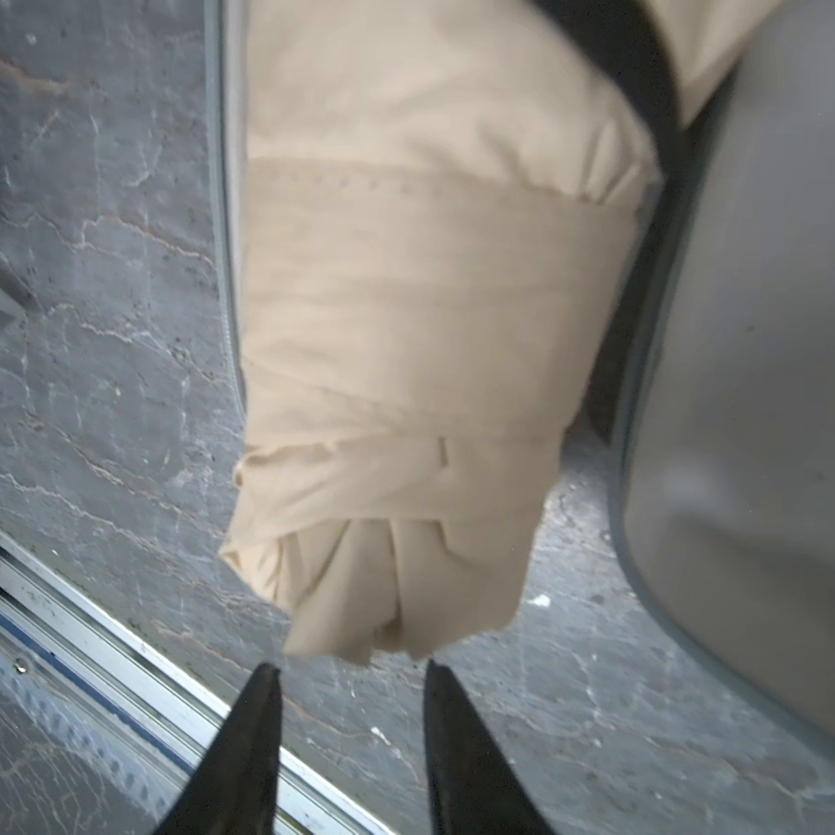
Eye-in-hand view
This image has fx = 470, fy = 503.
lateral gap from the jaws to the beige umbrella at (449, 175): right 13 mm
the beige umbrella at (449, 175) observed depth: 68 mm
vertical error from the gripper axis to the beige umbrella at (449, 175), wrist view: up 87 mm
